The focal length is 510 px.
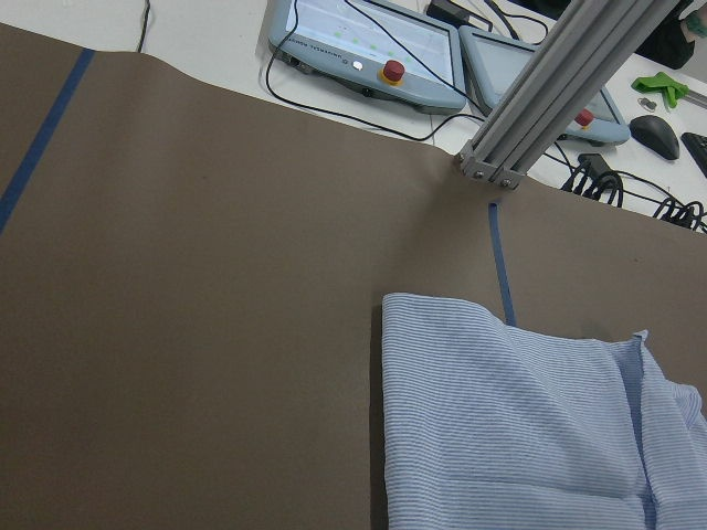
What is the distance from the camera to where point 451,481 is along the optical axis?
1.126 ft

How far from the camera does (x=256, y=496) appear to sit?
0.304 meters

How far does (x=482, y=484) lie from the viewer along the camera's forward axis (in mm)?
350

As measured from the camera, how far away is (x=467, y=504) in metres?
0.340

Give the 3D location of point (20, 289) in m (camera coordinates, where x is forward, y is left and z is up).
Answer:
(0.320, 0.208, -0.014)

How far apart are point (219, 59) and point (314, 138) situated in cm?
26.8

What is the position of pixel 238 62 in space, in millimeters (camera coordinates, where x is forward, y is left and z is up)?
(677, 153, 271)

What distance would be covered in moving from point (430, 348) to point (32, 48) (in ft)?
1.356

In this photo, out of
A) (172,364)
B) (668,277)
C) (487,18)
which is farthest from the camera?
(487,18)

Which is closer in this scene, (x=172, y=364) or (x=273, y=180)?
(x=172, y=364)

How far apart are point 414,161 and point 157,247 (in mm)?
271

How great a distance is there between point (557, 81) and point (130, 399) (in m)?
0.415

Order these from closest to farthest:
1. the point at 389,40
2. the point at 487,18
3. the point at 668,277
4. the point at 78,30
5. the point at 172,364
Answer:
the point at 172,364 → the point at 668,277 → the point at 78,30 → the point at 389,40 → the point at 487,18

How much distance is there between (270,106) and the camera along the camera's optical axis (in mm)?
494

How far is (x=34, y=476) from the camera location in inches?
10.66

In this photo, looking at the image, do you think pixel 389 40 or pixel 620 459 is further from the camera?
pixel 389 40

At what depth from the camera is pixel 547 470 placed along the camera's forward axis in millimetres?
367

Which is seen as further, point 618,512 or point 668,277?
point 668,277

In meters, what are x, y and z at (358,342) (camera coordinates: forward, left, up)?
(0.387, -0.003, -0.056)

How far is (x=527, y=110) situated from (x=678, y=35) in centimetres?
103.4

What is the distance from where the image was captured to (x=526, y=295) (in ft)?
1.566

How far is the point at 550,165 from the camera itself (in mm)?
799

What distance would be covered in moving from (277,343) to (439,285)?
15.8cm
